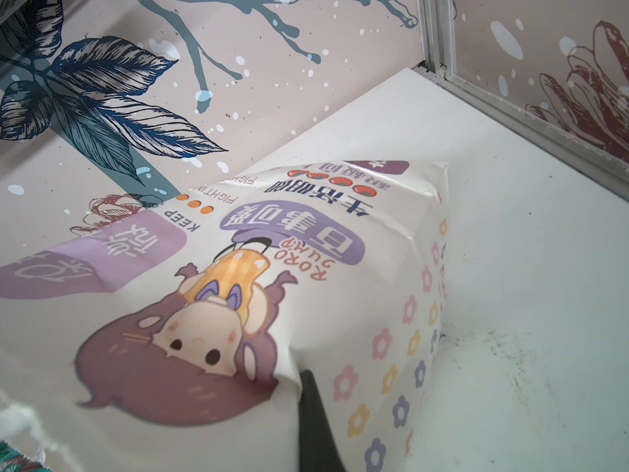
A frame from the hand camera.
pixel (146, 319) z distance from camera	0.10m
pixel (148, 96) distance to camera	0.44m
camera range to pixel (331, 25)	0.44m
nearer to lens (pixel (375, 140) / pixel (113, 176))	pixel (375, 140)
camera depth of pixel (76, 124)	0.44m
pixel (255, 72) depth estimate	0.46m
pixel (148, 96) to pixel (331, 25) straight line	0.33m
